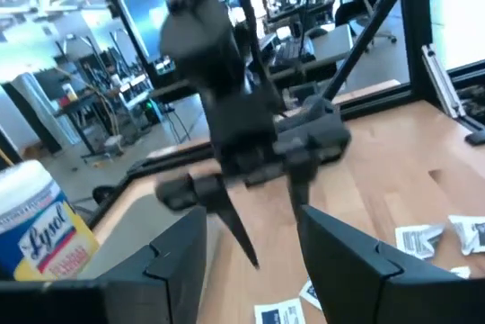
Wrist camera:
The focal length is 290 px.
Along where the gripper points, the separation between its tips and the small white packet located at (289, 310) is thirteen centimetres.
Relative to the jaws, the side-to-side position of the small white packet located at (289, 310) is six centimetres right.
